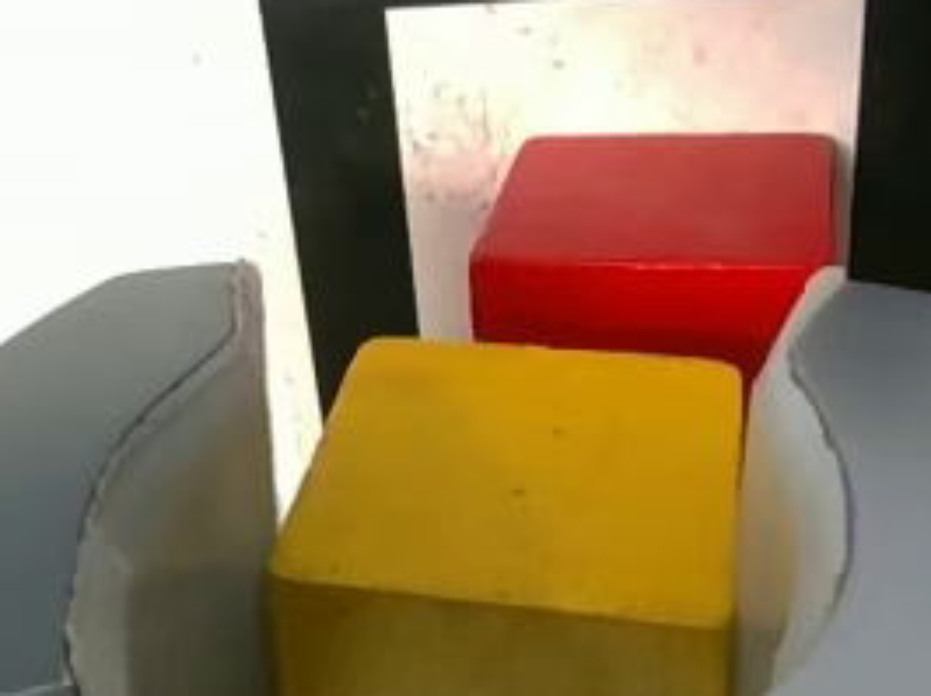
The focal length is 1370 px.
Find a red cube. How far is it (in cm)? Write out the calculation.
Pixel: (624, 246)
Opposite edges: (470, 258), (834, 258)
Span in the image = 834 - 470 = 364 px
Actual span ~ 4.1 cm
Depth = focal length * actual span / span in the image = 1370 * 4.1 / 364 = 15.4 cm
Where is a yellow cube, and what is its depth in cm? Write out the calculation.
Pixel: (505, 547)
Opposite edges: (275, 580), (733, 598)
Span in the image = sqrt((733 - 275)**2 + (598 - 580)**2) = 458 px
Actual span ~ 3.8 cm
Depth = focal length * actual span / span in the image = 1370 * 3.8 / 458 = 11.4 cm
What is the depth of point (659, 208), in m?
0.166
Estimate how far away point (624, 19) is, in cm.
17.9
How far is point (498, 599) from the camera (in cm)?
11.4
